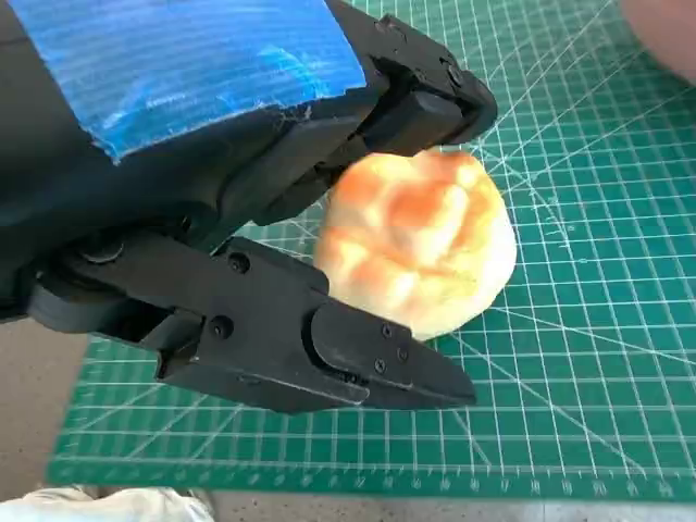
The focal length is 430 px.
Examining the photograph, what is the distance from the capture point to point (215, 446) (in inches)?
6.34

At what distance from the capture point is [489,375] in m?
0.158

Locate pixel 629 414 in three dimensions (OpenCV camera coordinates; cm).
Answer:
(9.7, 5.2, 14.5)

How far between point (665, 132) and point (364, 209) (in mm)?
163

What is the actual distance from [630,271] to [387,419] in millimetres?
112

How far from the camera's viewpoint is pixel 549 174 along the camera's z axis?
7.69 inches

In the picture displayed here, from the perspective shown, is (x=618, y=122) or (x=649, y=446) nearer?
(x=649, y=446)

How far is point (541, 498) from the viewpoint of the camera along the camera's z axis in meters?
0.137

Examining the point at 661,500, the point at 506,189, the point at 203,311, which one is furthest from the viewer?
the point at 506,189

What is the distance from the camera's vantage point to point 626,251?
0.564ft

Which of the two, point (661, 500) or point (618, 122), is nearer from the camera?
point (661, 500)

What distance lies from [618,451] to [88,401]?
0.663 ft

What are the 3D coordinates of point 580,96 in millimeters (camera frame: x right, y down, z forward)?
(118, -85, 214)

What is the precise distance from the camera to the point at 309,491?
0.149 metres

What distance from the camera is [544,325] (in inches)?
6.43

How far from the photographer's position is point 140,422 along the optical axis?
6.68 inches

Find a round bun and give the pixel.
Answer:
(419, 245)

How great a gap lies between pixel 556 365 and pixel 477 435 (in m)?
0.039
